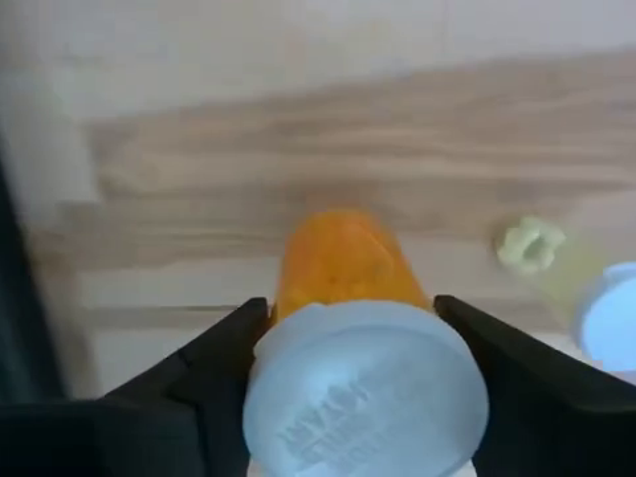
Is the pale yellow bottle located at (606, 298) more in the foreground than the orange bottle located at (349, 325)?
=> no
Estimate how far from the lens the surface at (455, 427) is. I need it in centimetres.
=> about 7.3 cm
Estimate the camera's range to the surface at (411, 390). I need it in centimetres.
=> about 7.0 cm
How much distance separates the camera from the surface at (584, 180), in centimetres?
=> about 15.5 cm
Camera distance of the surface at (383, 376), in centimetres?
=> about 6.9 cm
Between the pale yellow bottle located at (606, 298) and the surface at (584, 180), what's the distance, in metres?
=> about 0.069 m
